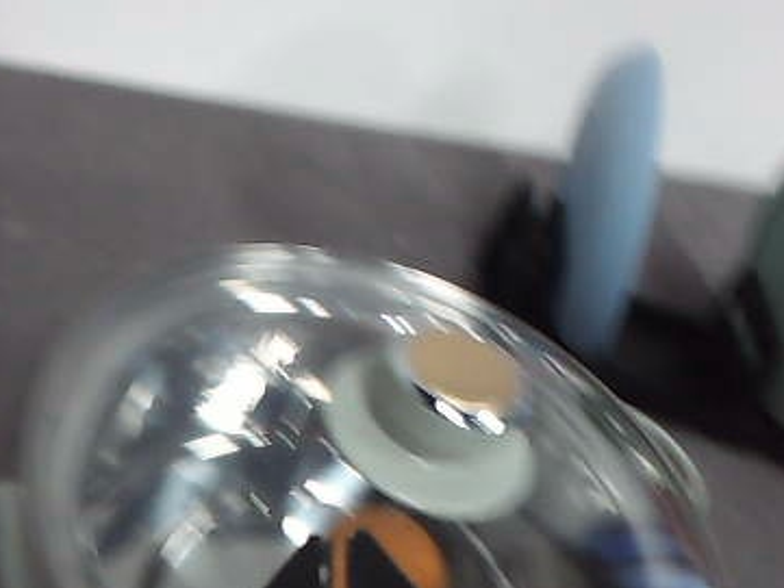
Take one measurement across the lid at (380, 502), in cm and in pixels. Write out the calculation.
Physical size ≈ 24.7 cm
Edge pixels: (28, 444), (709, 556)
Size in pixels = √((709 - 28)² + (556 - 444)²) = 690 px
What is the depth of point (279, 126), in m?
0.807
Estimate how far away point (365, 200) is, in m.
0.764
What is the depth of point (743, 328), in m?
0.704
